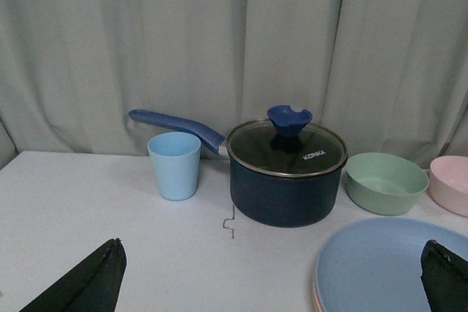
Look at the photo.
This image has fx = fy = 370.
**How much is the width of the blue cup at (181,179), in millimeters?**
64

